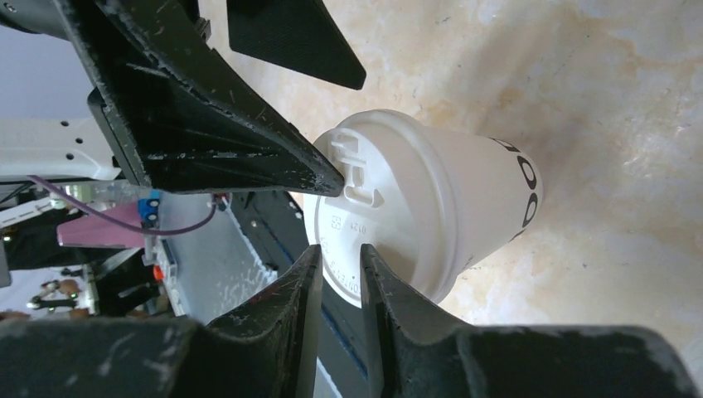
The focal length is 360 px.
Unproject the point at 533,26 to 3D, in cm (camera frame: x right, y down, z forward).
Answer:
(10.2, -9.9, 20.0)

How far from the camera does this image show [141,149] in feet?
0.420

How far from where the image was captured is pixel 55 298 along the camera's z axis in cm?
251.3

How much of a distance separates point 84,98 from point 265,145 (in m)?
0.713

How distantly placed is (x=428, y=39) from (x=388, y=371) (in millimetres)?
238

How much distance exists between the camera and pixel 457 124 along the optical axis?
0.243 metres

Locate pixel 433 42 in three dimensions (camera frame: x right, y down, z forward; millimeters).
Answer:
(57, -111, 250)

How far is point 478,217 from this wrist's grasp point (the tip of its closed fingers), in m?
0.059

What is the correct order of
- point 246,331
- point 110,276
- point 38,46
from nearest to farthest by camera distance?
point 246,331
point 38,46
point 110,276

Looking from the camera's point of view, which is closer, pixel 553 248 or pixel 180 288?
pixel 553 248

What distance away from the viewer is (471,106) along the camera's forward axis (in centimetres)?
23.4

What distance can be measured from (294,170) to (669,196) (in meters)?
0.172

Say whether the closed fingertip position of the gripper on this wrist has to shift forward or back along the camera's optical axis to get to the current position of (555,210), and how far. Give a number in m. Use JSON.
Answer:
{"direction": "forward", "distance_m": 0.054}

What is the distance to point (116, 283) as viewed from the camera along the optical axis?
2.726 m

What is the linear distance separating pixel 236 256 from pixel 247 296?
0.202ft

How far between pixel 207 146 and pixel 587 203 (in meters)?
0.191

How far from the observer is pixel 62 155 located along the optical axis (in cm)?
37.4

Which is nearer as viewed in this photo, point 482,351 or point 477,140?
point 482,351

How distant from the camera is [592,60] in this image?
18.1cm

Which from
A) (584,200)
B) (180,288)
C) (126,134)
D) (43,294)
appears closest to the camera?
(126,134)

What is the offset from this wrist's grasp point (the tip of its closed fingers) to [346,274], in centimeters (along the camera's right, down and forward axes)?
(0.2, 1.2, 0.9)

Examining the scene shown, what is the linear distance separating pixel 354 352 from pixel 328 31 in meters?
0.297

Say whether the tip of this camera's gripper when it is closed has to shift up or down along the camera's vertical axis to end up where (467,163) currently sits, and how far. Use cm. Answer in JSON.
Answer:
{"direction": "up", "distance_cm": 3.7}

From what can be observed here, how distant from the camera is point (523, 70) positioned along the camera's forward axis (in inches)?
8.13

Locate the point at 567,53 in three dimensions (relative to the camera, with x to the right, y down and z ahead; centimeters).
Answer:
(11.5, -7.9, 18.9)

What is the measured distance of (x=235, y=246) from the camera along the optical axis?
0.541 meters

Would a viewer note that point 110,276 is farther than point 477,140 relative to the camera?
Yes
